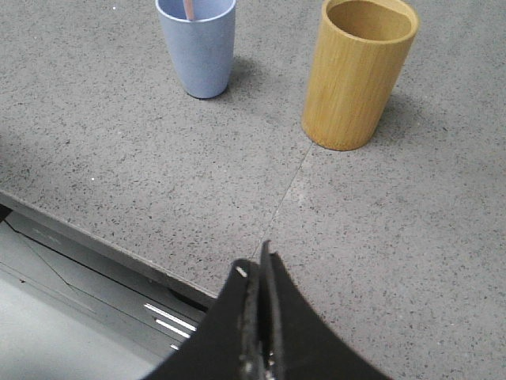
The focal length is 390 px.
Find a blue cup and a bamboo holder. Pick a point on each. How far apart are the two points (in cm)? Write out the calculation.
Blue cup: at (201, 43), depth: about 37.9 cm
Bamboo holder: at (334, 108), depth: about 36.7 cm
Difference in the image plane: about 14.3 cm
Depth difference = 37.9 - 36.7 = 1.2 cm
Total distance = sqrt(difference in the image plane^2 + depth difference^2) = sqrt(14.3^2 + 1.2^2) = 14.4 cm
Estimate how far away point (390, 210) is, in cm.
36.9
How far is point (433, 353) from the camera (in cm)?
29.6
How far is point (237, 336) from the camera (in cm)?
7.4
